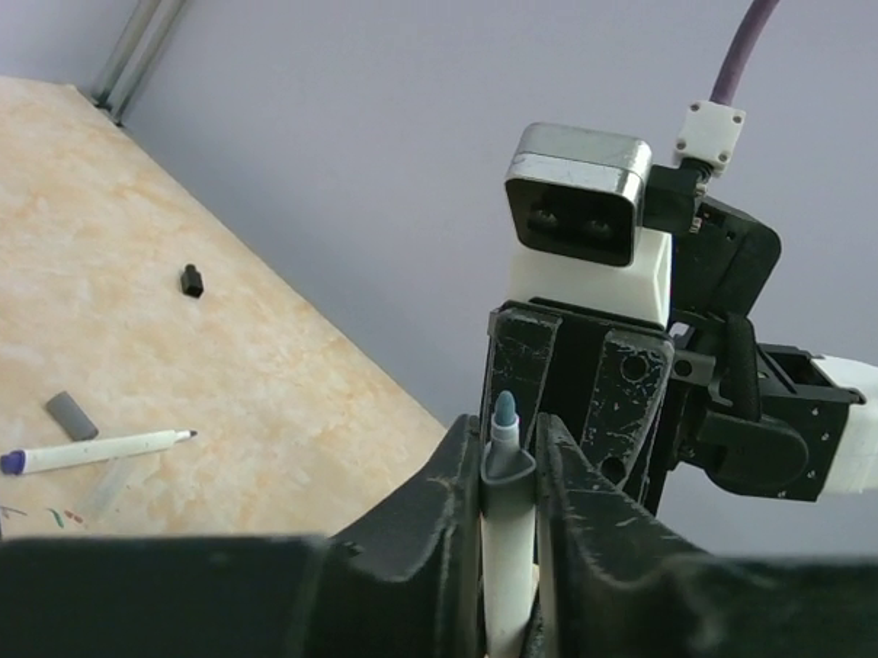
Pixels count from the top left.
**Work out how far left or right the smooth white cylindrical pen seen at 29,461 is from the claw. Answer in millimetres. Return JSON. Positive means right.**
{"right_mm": -249}

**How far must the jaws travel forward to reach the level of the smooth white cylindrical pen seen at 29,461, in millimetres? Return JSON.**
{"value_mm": 81}

